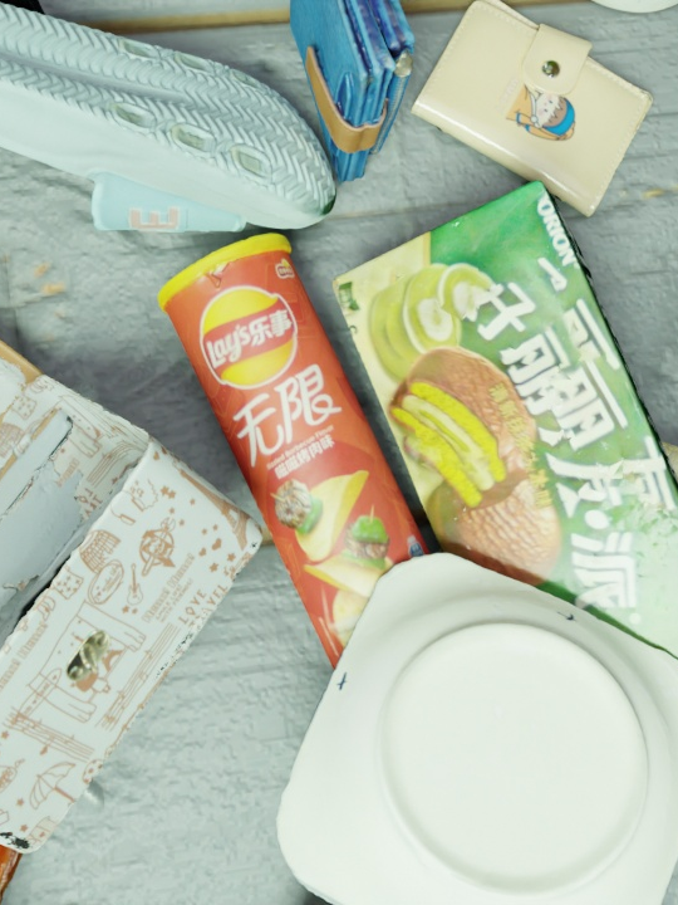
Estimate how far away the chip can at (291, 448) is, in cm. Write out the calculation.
Edges: (198, 259), (365, 607)
Real size across the line of sight ≈ 19.1 cm
Size in the image = √((365 - 198)² + (607 - 259)²) = 386 px
Focal length ≈ 1150 px
Distance from the camera = focal length · real size / size in the image = 1150 · 19.1 / 386 = 56.9 cm
